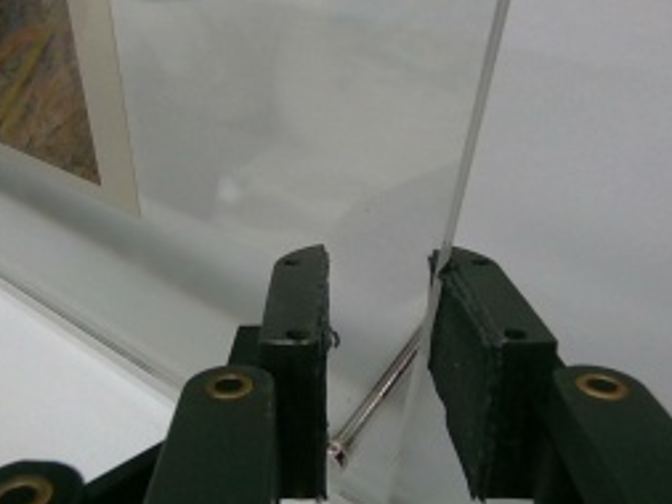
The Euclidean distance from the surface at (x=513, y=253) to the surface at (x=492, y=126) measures 6 centimeters.
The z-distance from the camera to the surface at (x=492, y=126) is 21 centimeters.
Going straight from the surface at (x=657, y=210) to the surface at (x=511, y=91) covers 7 centimeters.
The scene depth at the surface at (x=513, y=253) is 18 centimeters.
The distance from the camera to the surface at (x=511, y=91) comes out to 22 centimeters.
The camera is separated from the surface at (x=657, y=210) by 18 centimeters.
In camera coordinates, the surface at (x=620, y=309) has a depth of 16 centimeters.
